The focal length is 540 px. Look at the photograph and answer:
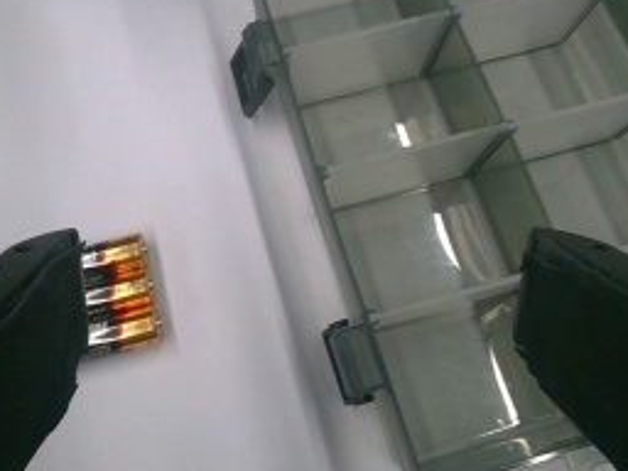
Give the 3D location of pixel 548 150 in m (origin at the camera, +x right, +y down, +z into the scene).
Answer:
(0.091, -0.033, 0.219)

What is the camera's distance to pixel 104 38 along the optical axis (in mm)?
231

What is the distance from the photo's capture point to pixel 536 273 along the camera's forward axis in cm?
9.4

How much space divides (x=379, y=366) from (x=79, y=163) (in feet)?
0.479

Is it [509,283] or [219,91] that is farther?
[219,91]

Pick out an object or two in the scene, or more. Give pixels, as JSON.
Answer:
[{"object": "grey see-through compartment box", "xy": [482, 160]}]

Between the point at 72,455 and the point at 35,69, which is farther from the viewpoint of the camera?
the point at 35,69

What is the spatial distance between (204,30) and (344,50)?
0.253 feet

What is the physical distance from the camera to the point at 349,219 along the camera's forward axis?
21.4cm

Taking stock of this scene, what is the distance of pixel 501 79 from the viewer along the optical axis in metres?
0.236

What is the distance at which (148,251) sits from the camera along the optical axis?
0.206 meters

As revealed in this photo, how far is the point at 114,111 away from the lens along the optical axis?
22.2 cm

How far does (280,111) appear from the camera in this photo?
0.743 ft

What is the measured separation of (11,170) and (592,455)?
247 millimetres

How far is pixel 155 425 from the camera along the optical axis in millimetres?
189

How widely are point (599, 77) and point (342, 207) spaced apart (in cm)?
12.7

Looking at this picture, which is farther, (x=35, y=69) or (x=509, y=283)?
(x=35, y=69)

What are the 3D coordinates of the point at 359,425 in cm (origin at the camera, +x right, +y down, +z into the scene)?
(1.6, 6.8, 19.5)
